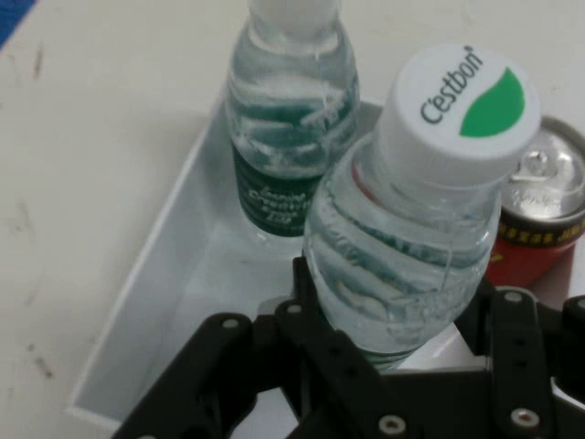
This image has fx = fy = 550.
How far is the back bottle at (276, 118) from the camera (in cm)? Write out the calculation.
True span ≈ 5.4 cm
Edges: (228, 118), (356, 118)
Span in pixels = 356 - 228 = 128 px
Distance = focal length * true span / span in pixels = 550 * 5.4 / 128 = 23.2 cm
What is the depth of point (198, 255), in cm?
32.8
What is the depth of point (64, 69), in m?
0.40
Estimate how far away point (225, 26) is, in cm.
42.2
